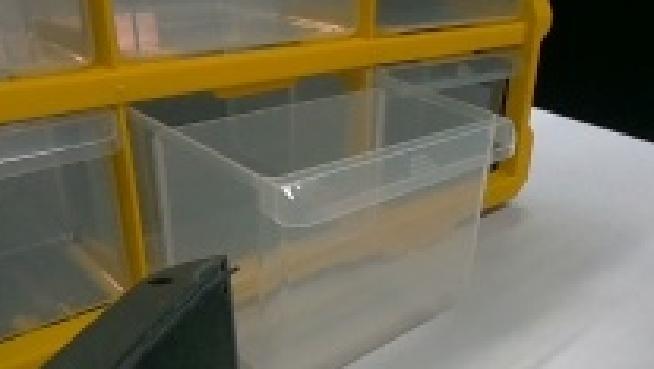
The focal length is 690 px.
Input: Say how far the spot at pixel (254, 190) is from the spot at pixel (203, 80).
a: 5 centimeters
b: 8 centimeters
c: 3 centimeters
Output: b
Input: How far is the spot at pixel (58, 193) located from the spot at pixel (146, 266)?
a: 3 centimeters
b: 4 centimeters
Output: b
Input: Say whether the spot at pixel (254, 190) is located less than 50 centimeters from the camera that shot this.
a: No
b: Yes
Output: b
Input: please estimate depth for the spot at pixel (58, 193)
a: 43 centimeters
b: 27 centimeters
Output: b
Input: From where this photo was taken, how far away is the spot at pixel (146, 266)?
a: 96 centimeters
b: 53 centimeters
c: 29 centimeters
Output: c
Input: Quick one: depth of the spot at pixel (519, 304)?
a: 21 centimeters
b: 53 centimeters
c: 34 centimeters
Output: c
